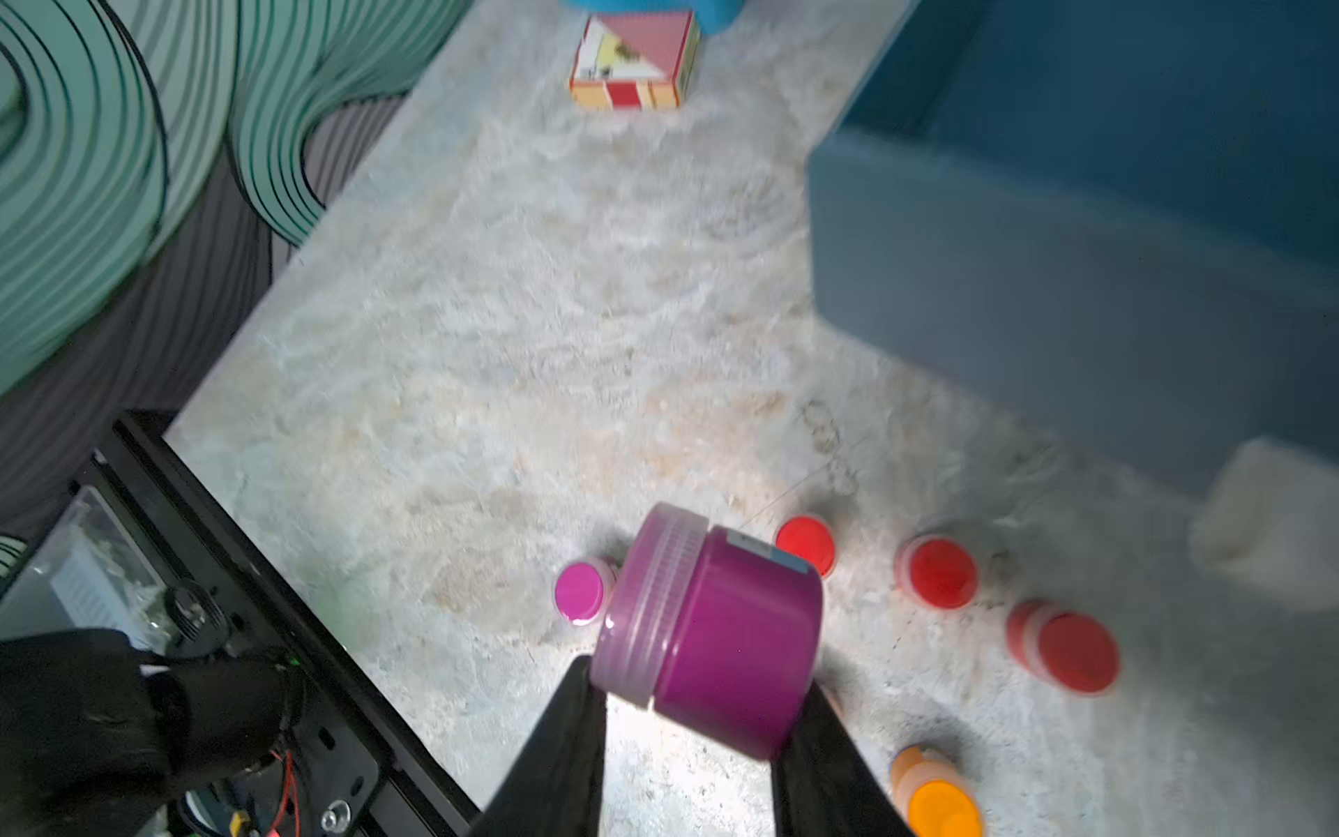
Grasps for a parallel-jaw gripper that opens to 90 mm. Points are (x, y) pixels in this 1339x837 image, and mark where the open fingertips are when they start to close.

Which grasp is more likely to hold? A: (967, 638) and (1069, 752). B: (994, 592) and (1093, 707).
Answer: B

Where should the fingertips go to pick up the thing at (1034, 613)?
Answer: [[1040, 705], [1055, 583]]

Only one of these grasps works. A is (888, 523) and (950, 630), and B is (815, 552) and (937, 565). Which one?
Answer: A

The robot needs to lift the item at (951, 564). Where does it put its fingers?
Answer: [[924, 516], [931, 631]]

